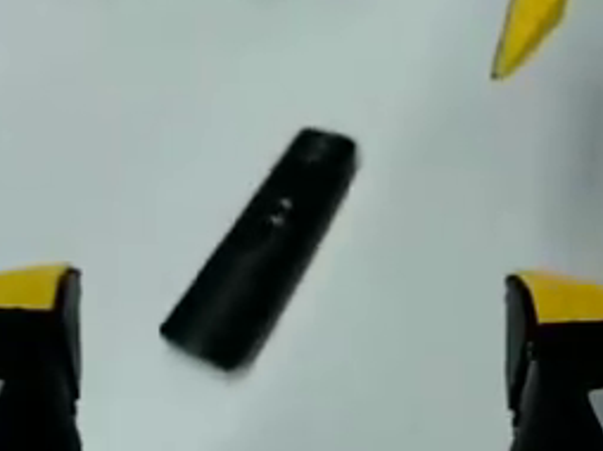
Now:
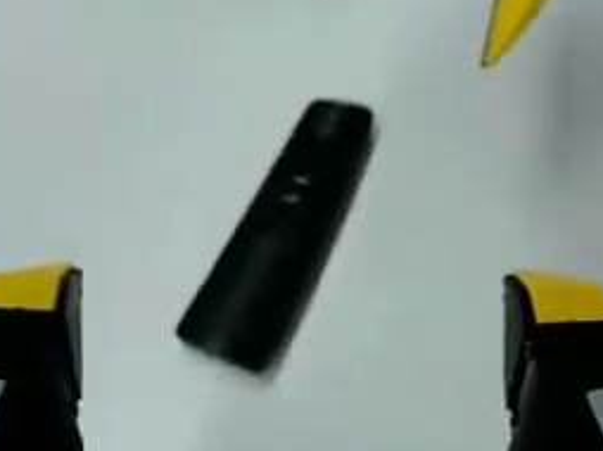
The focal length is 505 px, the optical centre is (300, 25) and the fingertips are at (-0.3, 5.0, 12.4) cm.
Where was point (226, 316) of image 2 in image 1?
[207, 320]
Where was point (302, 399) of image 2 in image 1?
[283, 401]
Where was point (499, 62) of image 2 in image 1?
[511, 75]
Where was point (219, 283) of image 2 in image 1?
[202, 290]
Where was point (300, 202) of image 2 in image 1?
[283, 223]
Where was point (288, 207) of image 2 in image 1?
[272, 227]
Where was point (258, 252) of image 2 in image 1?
[240, 266]
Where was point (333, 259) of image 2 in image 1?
[309, 274]
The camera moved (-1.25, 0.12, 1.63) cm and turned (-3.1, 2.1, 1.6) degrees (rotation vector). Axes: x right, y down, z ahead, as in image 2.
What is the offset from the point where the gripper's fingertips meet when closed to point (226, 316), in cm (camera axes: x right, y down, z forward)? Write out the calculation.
In image 1: (207, 320)
Lens distortion: too large to triangulate
Depth ~ 16.8 cm
Right of the camera ~ -2.8 cm
Down from the camera ~ 11.1 cm
Offset = (right, down, depth) - fingertips = (-2.8, 11.1, 16.8) - (-0.3, 5.0, 12.4) = (-2.5, 6.1, 4.4) cm
Would the fingertips close on that exact spot? no
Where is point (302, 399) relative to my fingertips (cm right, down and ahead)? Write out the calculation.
In image 1: (283, 401)
Lens distortion: too large to triangulate
Depth ~ 14.7 cm
Right of the camera ~ 0.1 cm
Down from the camera ~ 13.6 cm
Offset = (right, down, depth) - fingertips = (0.1, 13.6, 14.7) - (-0.3, 5.0, 12.4) = (0.4, 8.6, 2.3) cm
Would the fingertips close on that exact spot? no
